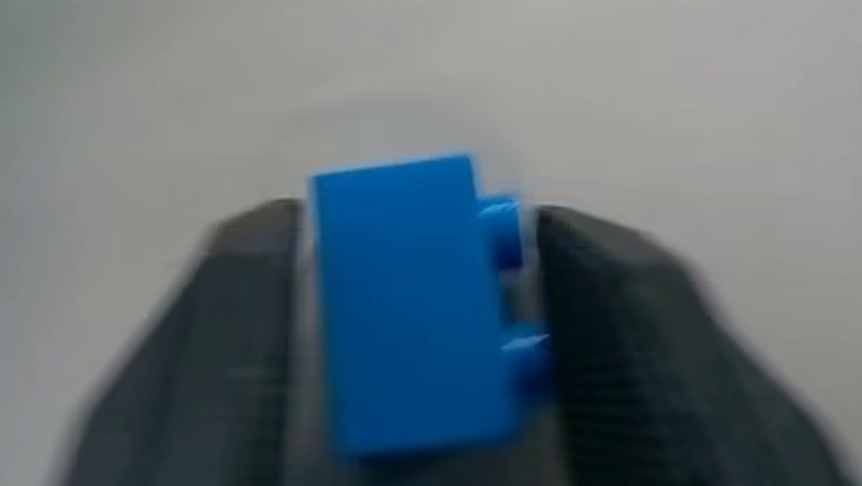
> Looking at this picture, how long is the small blue block seen at (x=414, y=253)? I need it in inches.
1.3 inches
> will need to grip the small blue block seen at (x=414, y=253), how wide is it
I need it in inches.
0.8 inches
> Distance of the small blue block seen at (x=414, y=253) from the lens? I need it in inches.
4.0 inches
